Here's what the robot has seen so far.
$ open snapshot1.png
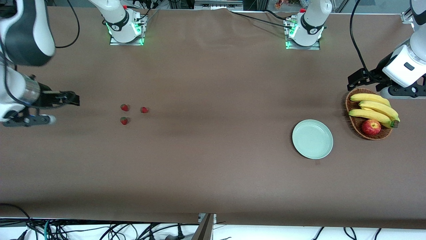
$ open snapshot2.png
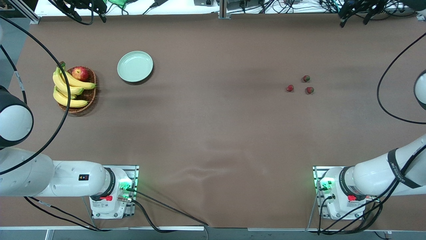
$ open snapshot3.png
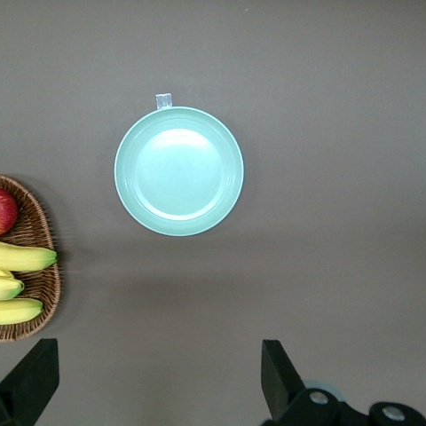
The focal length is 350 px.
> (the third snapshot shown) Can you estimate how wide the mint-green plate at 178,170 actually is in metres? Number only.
0.197
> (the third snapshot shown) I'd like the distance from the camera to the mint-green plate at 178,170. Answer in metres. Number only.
0.544
